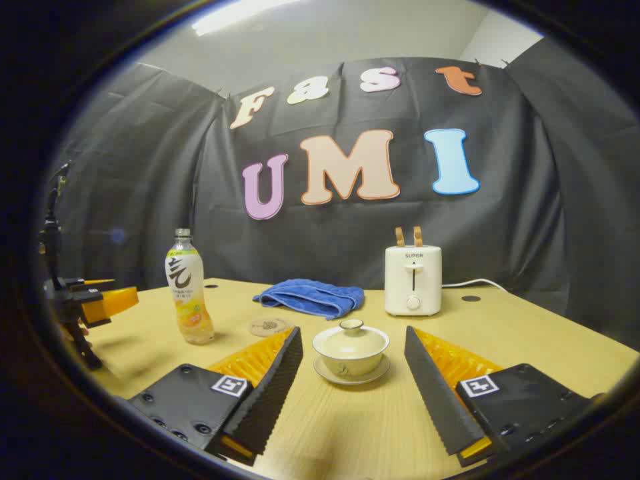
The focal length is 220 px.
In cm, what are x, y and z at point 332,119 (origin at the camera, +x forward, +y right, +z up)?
(83.9, 2.9, 61.6)

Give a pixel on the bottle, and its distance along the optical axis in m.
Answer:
[188, 287], 0.291 m

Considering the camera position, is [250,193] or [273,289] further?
[250,193]

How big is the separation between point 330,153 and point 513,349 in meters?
0.911

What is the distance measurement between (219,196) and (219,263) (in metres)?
0.380

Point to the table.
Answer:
(532, 346)

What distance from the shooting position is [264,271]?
91.4cm

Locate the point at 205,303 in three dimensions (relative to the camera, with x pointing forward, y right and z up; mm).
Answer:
(559, -350, -205)

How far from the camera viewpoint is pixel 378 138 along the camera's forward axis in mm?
776

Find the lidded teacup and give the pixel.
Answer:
(351, 351)

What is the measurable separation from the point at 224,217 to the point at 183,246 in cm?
74.5

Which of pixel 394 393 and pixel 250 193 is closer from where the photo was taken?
pixel 394 393

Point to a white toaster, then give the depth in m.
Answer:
[413,279], 0.421 m

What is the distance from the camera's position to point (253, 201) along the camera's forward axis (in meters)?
0.934

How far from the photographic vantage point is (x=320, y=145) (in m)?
0.841

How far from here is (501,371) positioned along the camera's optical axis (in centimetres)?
5.1

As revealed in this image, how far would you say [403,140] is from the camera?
74.3 cm

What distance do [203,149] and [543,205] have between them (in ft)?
5.643

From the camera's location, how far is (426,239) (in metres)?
0.695

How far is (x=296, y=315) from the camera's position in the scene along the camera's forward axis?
0.486 metres

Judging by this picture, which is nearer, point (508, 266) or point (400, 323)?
point (400, 323)

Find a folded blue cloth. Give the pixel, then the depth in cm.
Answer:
[312,297], 51.4 cm
